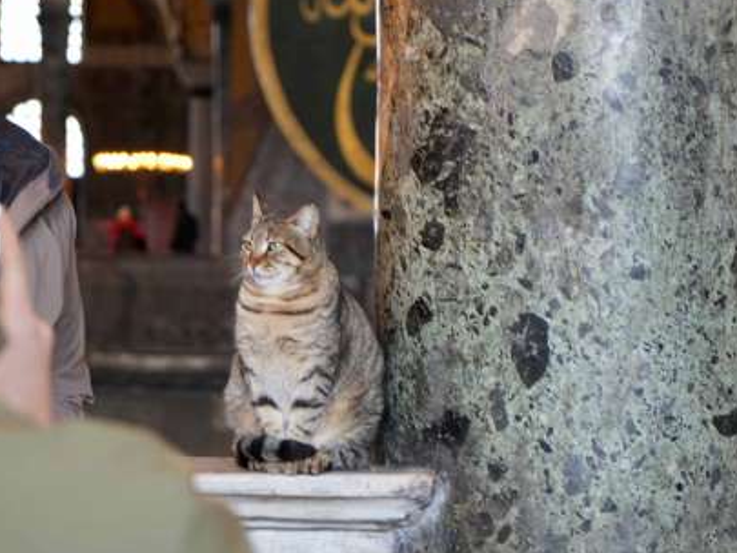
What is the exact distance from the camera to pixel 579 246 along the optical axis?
3.01 m

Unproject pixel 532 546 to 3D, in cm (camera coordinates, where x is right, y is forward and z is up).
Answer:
(24, 303, -39)

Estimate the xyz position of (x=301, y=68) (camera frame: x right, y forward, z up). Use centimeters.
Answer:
(-37, 1129, 114)

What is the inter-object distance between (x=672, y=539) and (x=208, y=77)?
20.8 meters

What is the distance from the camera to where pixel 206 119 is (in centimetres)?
2348

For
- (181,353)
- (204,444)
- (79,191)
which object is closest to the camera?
(204,444)

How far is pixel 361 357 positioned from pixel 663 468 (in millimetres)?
538

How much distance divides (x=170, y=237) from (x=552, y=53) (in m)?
19.1

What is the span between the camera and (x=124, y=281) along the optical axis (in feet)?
49.4

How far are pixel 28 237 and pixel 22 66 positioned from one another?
20707 millimetres

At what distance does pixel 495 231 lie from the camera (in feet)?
10.0

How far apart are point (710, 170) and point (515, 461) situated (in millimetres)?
509

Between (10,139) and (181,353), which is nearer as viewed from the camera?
(10,139)

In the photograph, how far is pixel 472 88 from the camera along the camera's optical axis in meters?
3.09

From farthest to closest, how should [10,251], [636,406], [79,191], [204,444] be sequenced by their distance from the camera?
1. [79,191]
2. [204,444]
3. [636,406]
4. [10,251]

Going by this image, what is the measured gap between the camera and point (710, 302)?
303 cm

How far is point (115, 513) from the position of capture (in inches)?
43.3

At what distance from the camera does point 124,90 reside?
28.4 m

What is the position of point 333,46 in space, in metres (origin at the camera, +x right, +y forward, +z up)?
(-0.19, 11.12, 1.24)

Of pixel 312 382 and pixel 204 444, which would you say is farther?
pixel 204 444

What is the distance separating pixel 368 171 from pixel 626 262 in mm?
7901

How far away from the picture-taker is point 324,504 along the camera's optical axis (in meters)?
3.17
